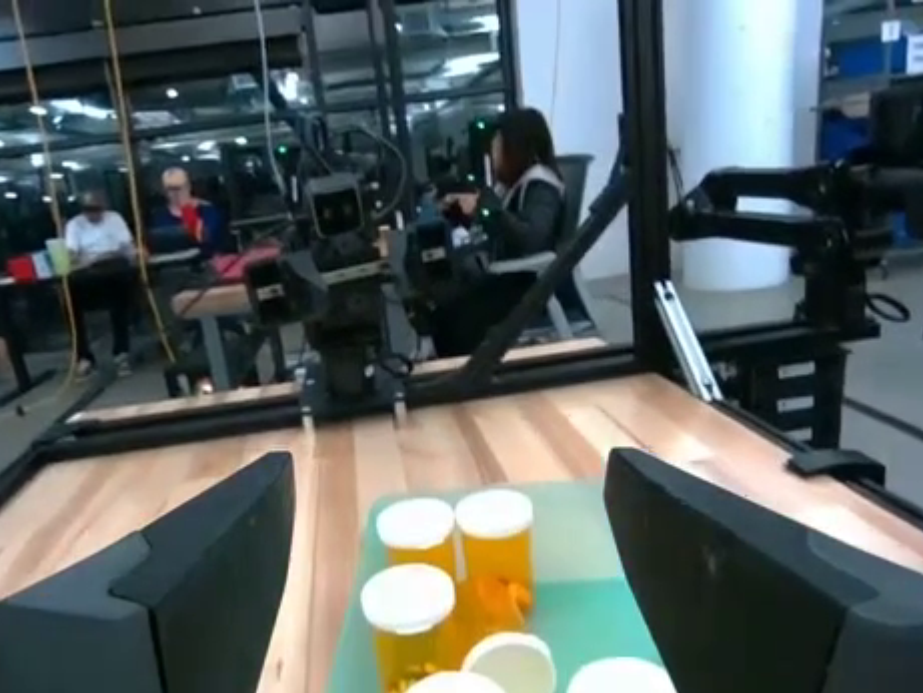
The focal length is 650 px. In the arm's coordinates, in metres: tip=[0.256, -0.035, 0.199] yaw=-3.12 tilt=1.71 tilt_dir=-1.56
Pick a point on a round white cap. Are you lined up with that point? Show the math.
Round white cap: pixel (417, 521)
Spot straight below the gripper: below the picture
Error right in the picture: about -0.017 m
Error up in the picture: about 0.253 m
Picture right, in the arm's axes = (cos(yaw), sin(yaw)) = (cos(-3.12), sin(-3.12)) = (-1.000, -0.022)
Picture up, in the arm's axes = (-sin(yaw), cos(yaw)) = (0.022, -1.000)
Move = error right * picture right + error up * picture up = -0.017 * (-1.000, -0.022) + 0.253 * (0.022, -1.000) = (0.023, -0.253) m
Target = tip + move = (0.256, -0.035) + (0.023, -0.253) = (0.279, -0.288) m
Distance to move = sqrt(0.023^2 + (-0.253)^2) = 0.254 m
Lined up (within 0.02 m)? 0.254 >= 0.02, so no
